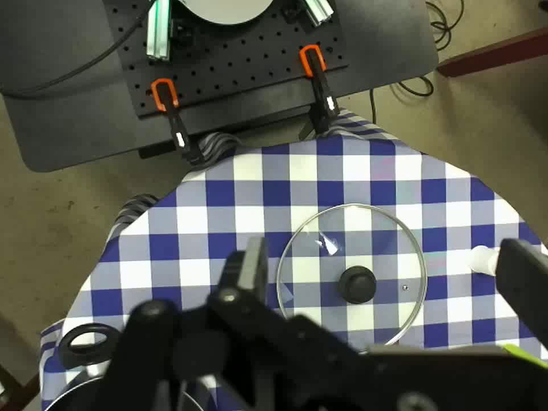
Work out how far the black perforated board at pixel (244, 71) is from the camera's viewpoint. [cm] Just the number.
58.3
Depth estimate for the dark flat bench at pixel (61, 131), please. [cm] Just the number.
58.0
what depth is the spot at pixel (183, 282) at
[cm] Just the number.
65.3
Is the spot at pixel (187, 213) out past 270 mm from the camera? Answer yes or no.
yes
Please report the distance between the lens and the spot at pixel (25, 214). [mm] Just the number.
1346
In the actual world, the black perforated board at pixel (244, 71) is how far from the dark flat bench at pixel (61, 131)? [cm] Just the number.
25.8
